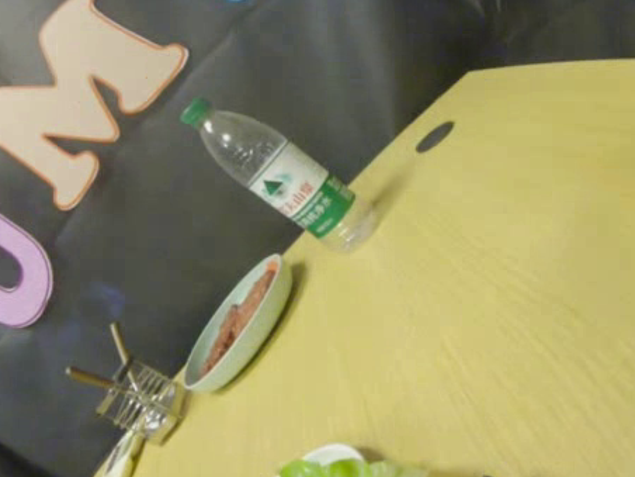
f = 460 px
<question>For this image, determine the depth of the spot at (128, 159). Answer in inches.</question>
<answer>31.4 inches.</answer>
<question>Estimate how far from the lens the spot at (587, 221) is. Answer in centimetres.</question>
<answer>22.5 centimetres.</answer>
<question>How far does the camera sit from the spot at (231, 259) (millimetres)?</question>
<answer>871 millimetres.</answer>
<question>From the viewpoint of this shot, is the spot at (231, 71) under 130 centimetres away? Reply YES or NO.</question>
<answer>YES.</answer>
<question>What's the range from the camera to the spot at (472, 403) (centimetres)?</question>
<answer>19.5 centimetres.</answer>
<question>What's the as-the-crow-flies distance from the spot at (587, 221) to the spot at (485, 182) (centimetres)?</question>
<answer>15.0 centimetres.</answer>
